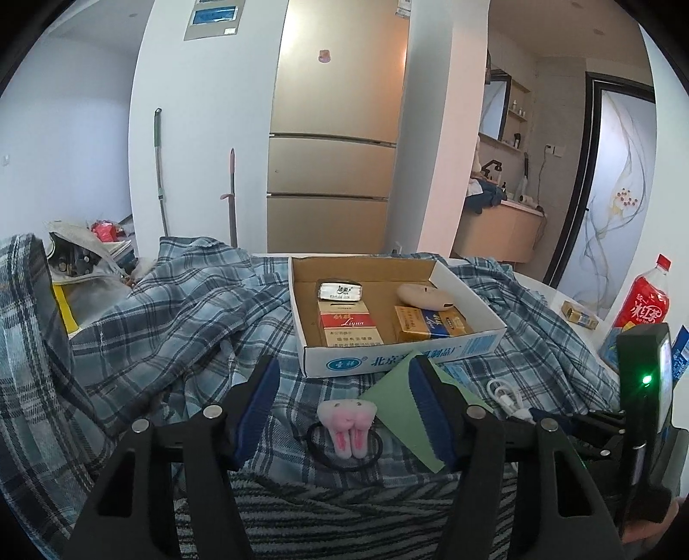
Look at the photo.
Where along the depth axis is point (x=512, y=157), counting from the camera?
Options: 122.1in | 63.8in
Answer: 63.8in
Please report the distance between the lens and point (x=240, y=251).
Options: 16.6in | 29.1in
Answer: 16.6in
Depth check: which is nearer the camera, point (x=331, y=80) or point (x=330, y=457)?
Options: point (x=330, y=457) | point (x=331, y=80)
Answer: point (x=330, y=457)
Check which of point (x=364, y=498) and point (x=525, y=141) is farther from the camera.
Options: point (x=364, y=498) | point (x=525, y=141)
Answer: point (x=525, y=141)
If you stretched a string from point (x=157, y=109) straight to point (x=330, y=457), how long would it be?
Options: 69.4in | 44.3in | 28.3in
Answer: 69.4in
